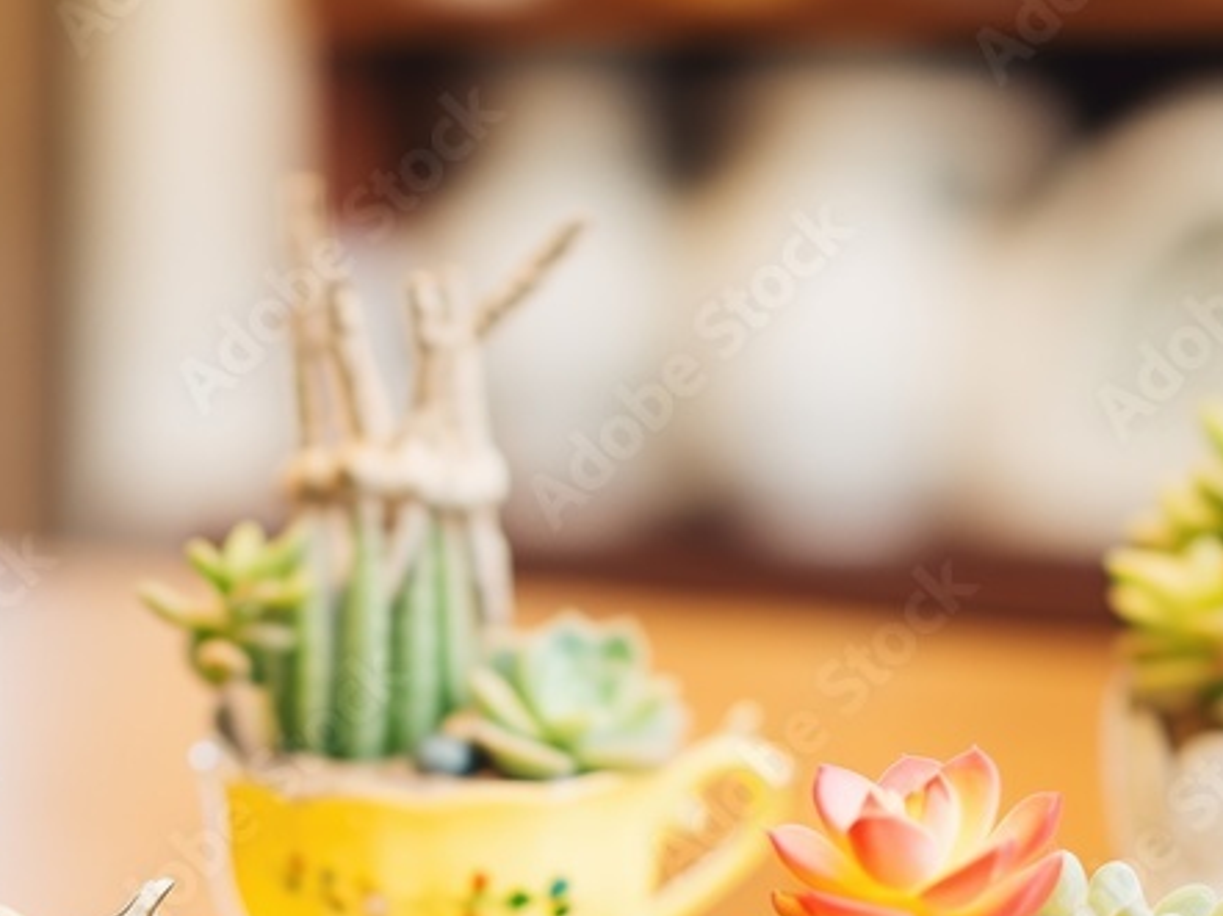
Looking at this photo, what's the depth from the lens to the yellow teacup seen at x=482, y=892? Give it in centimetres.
93.3

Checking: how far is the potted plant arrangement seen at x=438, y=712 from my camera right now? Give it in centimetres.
95.2

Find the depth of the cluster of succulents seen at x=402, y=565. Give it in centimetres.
95.0

